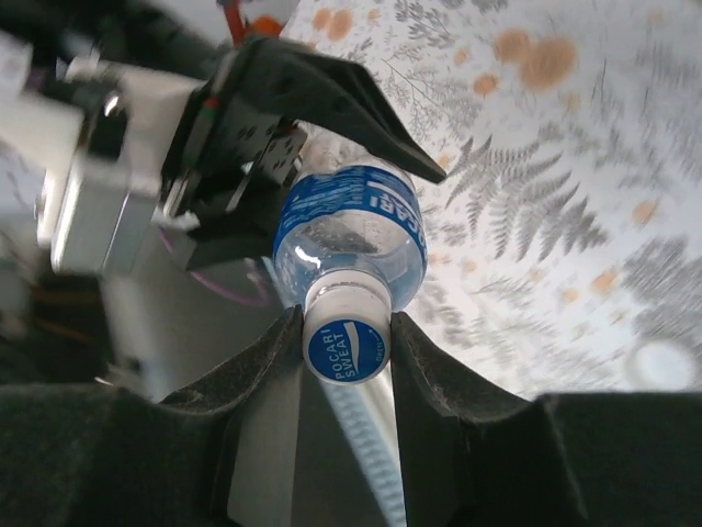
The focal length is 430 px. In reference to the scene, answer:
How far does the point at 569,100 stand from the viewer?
0.356 meters

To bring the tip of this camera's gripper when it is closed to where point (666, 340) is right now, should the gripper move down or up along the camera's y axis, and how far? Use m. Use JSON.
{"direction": "down", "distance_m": 0.036}

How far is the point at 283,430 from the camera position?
101 mm

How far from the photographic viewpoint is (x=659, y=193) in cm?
31.0

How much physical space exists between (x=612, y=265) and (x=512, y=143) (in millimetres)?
135

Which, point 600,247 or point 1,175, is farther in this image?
point 1,175

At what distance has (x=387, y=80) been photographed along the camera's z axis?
485 mm

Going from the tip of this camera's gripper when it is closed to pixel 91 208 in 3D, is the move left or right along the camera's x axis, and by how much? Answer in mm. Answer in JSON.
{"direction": "left", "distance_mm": 76}

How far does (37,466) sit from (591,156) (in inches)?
15.36

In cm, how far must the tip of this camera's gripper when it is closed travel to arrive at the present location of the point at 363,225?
3.8

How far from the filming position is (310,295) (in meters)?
0.149

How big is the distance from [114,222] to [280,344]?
7.1 centimetres

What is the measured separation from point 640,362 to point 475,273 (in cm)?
14.3

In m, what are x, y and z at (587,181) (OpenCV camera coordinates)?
(0.187, -0.064, 0.342)

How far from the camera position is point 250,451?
69 millimetres

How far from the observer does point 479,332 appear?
15.31 inches

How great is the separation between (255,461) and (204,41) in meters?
0.197

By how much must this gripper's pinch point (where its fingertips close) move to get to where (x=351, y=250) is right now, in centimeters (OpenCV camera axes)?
(0.1, -2.3, 1.6)

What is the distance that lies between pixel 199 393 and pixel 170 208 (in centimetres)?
13.8

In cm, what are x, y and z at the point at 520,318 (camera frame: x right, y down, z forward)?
(14.3, 4.9, 36.7)

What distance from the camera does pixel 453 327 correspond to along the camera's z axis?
40.6 cm

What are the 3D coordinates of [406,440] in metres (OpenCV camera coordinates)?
(0.013, 0.044, 0.107)

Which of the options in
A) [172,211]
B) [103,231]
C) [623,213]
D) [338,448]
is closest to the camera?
[103,231]

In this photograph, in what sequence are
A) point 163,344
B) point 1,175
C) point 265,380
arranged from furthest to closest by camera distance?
point 163,344
point 1,175
point 265,380

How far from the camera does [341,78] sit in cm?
20.9

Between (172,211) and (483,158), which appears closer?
(172,211)
